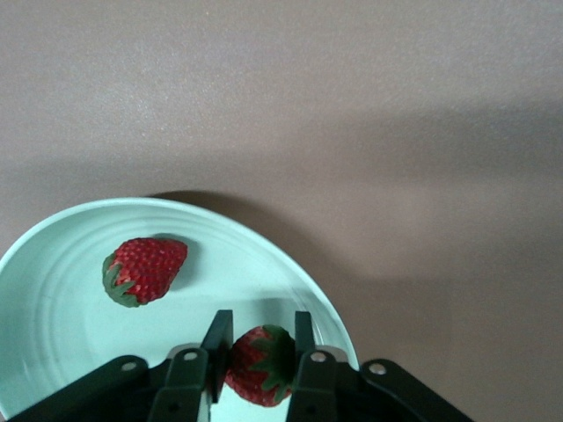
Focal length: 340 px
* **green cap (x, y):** 282,359
